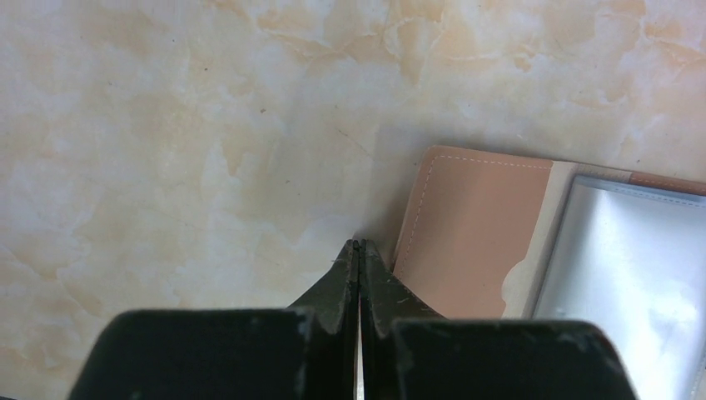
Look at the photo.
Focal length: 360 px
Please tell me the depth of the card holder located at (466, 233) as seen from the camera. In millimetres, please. 152
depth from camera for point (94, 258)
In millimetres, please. 145
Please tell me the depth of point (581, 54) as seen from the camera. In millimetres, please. 139
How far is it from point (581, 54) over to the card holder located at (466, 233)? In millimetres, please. 83
